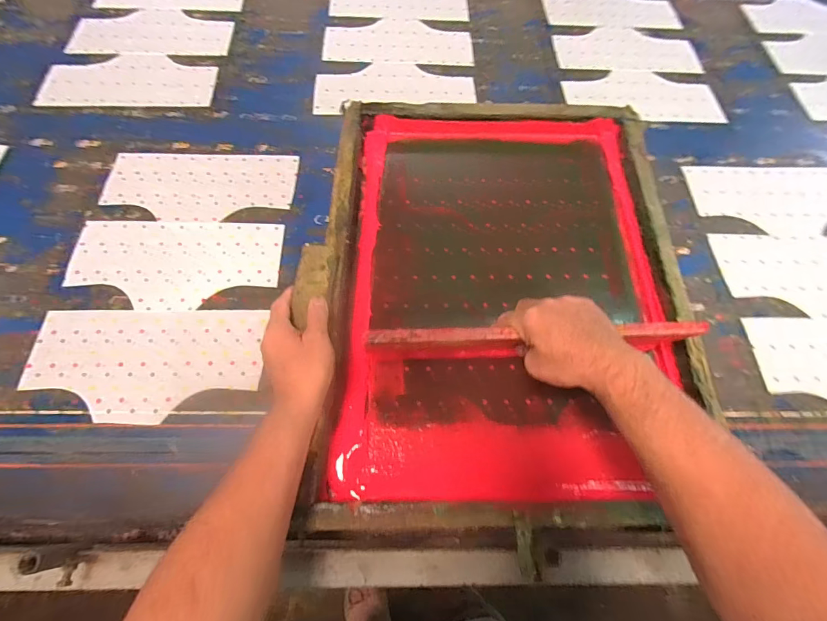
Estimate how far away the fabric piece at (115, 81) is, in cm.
76.0
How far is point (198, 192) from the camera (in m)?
0.656
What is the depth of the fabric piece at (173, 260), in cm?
59.3
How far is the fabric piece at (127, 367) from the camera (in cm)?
52.8
